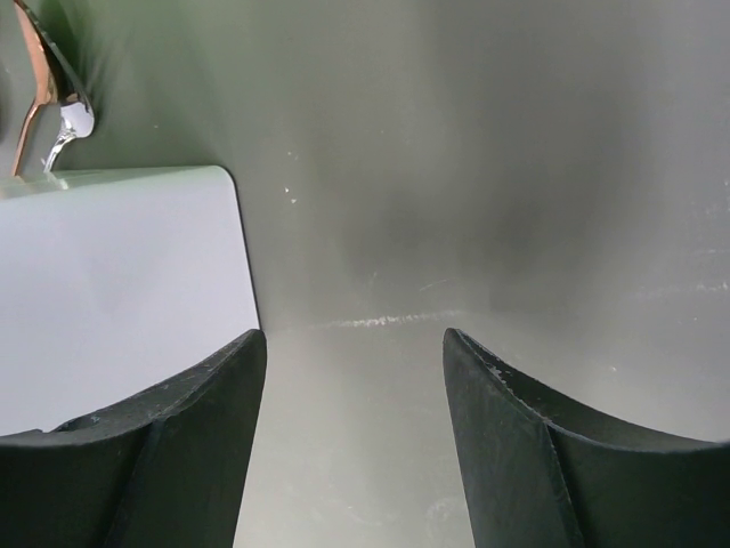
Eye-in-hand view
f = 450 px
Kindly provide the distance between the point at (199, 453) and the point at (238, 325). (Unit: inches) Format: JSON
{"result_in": 4.8}
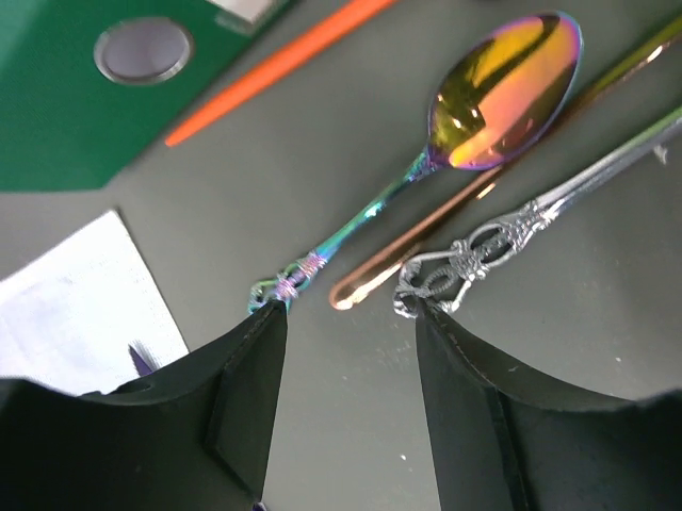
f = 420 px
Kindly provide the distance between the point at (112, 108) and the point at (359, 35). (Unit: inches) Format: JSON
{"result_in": 3.6}
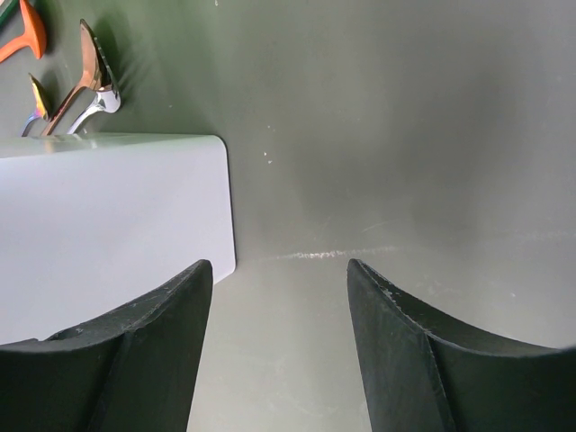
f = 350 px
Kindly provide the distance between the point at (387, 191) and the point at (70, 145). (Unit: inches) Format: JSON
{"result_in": 5.9}
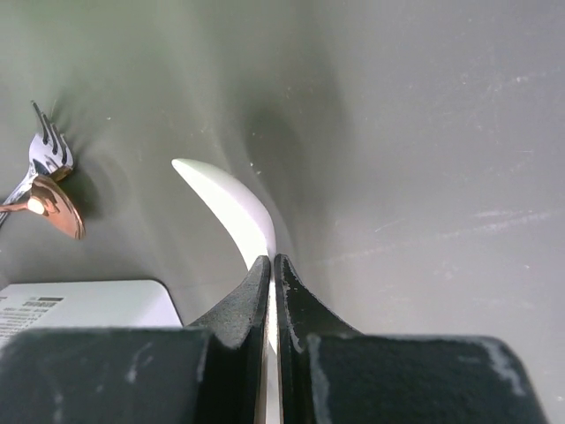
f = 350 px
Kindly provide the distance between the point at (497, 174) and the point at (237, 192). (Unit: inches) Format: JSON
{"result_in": 4.3}
